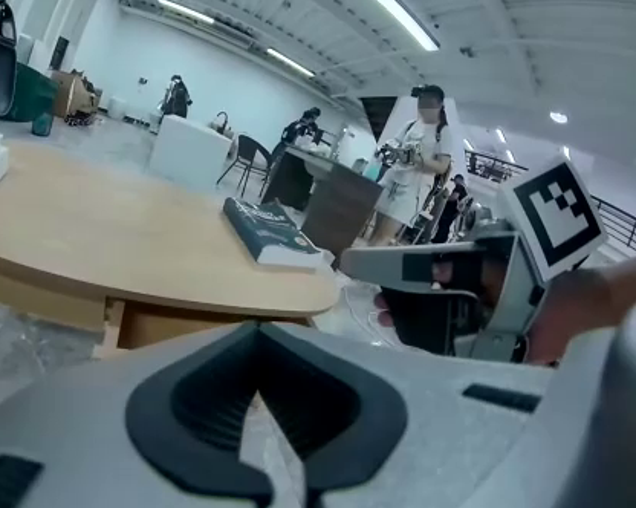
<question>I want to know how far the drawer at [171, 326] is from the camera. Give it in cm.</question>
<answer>33.1 cm</answer>
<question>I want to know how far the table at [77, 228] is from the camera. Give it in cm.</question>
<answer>23.1 cm</answer>
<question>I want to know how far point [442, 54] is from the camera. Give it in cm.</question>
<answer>245.2 cm</answer>
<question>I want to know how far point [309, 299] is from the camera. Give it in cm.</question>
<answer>45.0 cm</answer>
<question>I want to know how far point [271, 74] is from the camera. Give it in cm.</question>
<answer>381.6 cm</answer>
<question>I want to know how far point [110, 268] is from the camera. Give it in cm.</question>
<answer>23.0 cm</answer>
